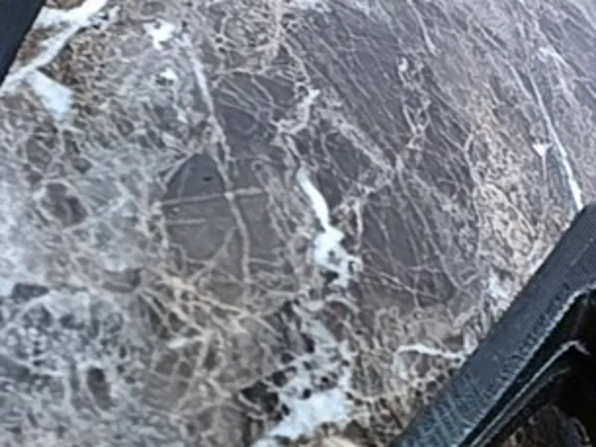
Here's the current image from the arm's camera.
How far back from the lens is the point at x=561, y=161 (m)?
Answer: 0.242
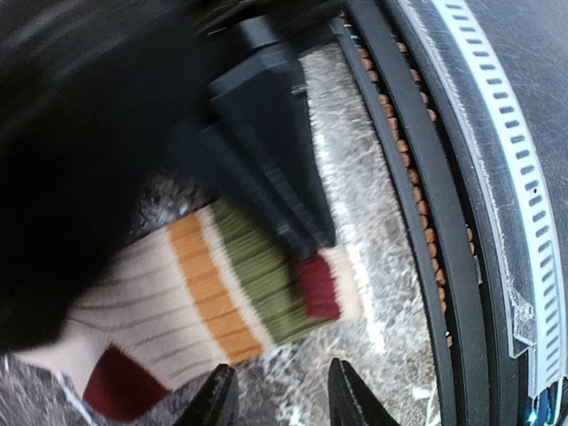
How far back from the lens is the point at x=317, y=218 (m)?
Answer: 0.111
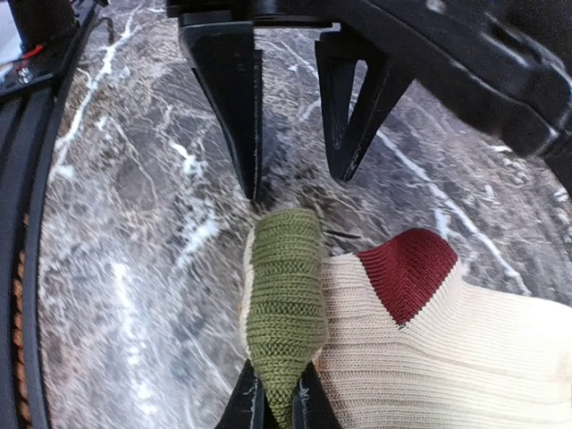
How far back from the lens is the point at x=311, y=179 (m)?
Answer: 0.155
